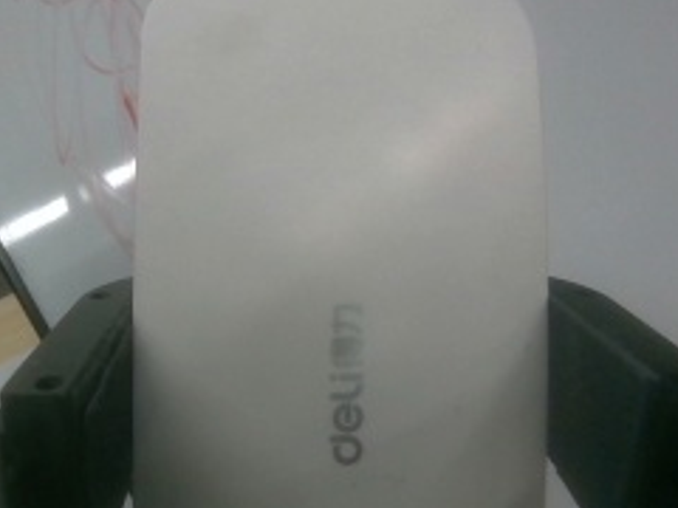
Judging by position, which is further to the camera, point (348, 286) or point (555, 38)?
point (555, 38)

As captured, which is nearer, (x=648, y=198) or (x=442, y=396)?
(x=442, y=396)

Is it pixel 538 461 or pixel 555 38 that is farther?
pixel 555 38

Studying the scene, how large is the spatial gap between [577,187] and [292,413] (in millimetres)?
181

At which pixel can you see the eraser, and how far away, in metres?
(343,292), 0.090 metres

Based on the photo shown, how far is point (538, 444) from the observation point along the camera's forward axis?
0.307 feet

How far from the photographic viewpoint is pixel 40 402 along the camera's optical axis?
64 mm

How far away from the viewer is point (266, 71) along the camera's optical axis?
0.093m

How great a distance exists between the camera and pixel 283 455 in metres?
0.086

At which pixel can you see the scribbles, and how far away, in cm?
(80, 57), 17.1 cm

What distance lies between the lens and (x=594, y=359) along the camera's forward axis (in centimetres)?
8.3

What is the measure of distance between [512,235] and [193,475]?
0.059m

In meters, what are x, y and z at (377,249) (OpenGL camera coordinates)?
(0.005, 0.001, -0.091)

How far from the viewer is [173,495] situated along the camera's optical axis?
8.5cm

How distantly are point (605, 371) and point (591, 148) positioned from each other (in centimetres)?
17.9

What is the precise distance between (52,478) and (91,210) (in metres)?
0.112

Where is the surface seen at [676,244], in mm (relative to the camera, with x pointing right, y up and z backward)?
(130, 3, -251)

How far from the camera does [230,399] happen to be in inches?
3.39

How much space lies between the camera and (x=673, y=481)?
7.3 centimetres
